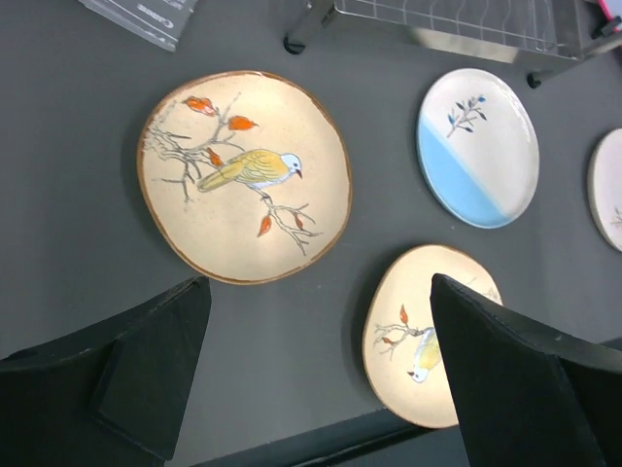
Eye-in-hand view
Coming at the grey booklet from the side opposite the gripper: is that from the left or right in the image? left
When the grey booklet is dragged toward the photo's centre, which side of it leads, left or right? right
